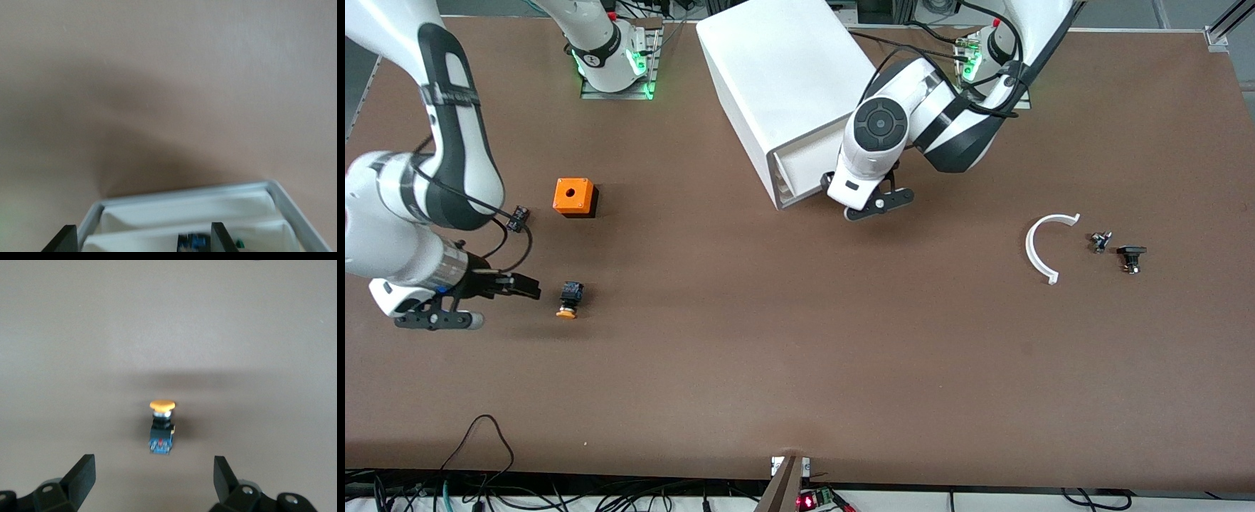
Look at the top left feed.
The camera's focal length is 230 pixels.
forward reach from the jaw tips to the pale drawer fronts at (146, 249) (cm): 11.2
